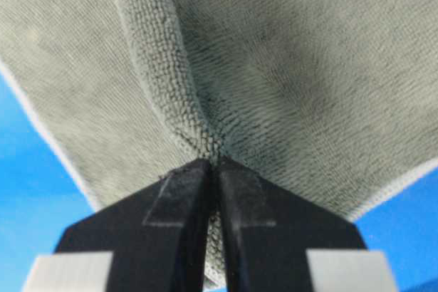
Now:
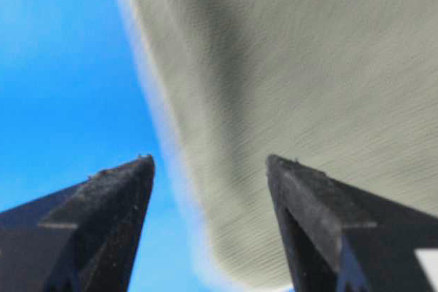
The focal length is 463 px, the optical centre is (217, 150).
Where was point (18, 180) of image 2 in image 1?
out of view
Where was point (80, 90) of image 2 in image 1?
out of view
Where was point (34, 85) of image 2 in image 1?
out of view
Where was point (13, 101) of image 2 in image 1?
out of view
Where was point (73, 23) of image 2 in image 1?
out of view
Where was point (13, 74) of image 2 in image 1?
out of view
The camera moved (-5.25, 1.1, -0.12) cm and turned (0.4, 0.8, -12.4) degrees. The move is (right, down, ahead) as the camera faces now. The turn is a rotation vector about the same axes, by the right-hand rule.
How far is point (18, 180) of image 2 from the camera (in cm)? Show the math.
Same point in image 1: out of view, so can't triangulate
Estimated depth ≈ 24.8 cm
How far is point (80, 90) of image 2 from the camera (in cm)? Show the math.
Same point in image 1: out of view, so can't triangulate
Estimated depth ≈ 23.2 cm
